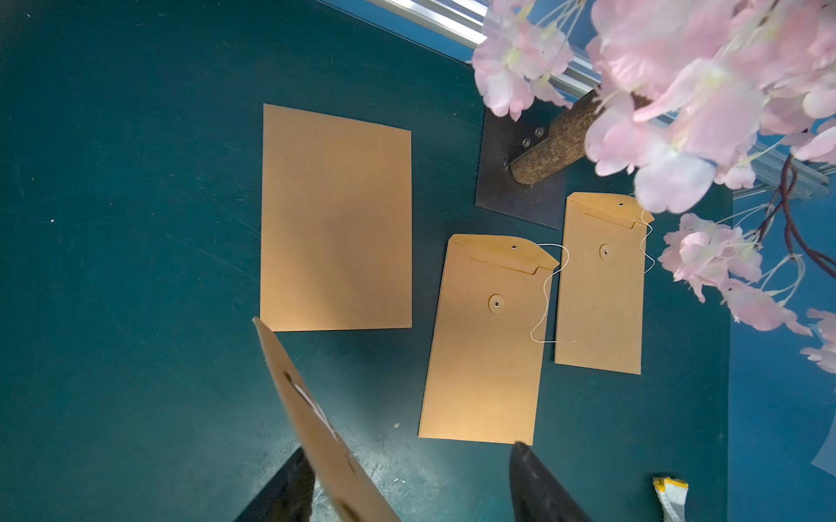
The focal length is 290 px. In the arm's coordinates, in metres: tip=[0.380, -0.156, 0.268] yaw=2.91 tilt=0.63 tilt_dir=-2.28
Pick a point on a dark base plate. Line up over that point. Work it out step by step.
Dark base plate: pixel (507, 181)
Going straight down, the gripper lands at: (342, 349)
Gap right in the image ≈ 0.222 m
Gap up in the image ≈ 0.210 m
Image right, in the arm's axes = (cos(yaw), sin(yaw)) = (cos(2.91), sin(2.91)) = (-0.973, 0.230)
Image up, in the arm's axes = (-sin(yaw), cos(yaw)) = (-0.230, -0.973)
Move = gap right × image right + gap up × image up = 0.222 × (-0.973, 0.230) + 0.210 × (-0.230, -0.973) = (-0.264, -0.153) m
Target = tip + move = (0.380, -0.156) + (-0.264, -0.153) = (0.116, -0.309) m
Distance to move = √((-0.264)² + (-0.153)²) = 0.305 m
Lined up before moving (within 0.02 m)? 0.305 ≥ 0.02, so no
